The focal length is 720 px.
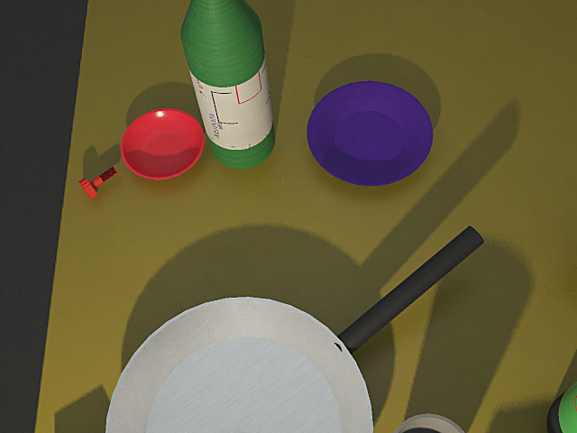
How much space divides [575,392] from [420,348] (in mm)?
158

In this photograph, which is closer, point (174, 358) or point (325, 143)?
point (174, 358)

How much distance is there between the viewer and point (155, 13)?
0.93 m

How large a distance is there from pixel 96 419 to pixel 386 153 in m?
0.42

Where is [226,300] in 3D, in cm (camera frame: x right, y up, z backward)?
(-6.0, -8.2, -69.9)

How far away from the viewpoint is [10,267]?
1594 mm

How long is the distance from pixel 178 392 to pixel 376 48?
0.47 meters

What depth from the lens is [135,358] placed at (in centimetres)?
67.8

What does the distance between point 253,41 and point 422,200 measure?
263 millimetres

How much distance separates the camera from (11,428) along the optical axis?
1.43 m

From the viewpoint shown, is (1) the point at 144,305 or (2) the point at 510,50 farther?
(2) the point at 510,50

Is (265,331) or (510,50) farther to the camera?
(510,50)

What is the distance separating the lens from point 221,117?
73.2 cm

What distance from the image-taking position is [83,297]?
0.76m

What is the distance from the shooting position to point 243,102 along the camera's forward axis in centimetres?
71.2

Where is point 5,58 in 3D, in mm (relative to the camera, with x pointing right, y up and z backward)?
(-732, 410, -1870)

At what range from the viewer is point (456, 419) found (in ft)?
2.23
